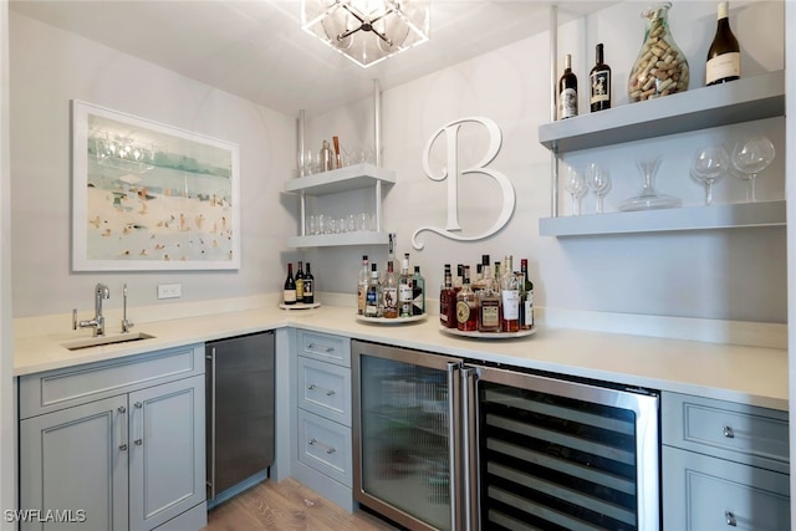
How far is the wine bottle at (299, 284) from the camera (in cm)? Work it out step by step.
Opposite edges: (299, 261), (299, 302)
Real size: about 30.9 cm
Size in pixels = 302 - 261 = 41 px
Focal length: about 350 px
Depth = focal length * real size / size in pixels = 350 * 30.9 / 41 = 263.8 cm
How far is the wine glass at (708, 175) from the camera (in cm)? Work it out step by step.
Opposite edges: (727, 154), (705, 201)
Real size: about 20.0 cm
Size in pixels = sqrt((727 - 705)^2 + (201 - 154)^2) = 52 px
Depth = focal length * real size / size in pixels = 350 * 20.0 / 52 = 134.6 cm
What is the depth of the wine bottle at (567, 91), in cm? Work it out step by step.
Opposite edges: (567, 54), (567, 118)
Real size: about 29.0 cm
Size in pixels = 118 - 54 = 64 px
Depth = focal length * real size / size in pixels = 350 * 29.0 / 64 = 158.6 cm
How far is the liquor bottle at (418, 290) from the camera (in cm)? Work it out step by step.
Opposite edges: (418, 266), (418, 315)
Real size: about 27.7 cm
Size in pixels = 315 - 266 = 49 px
Depth = focal length * real size / size in pixels = 350 * 27.7 / 49 = 197.9 cm
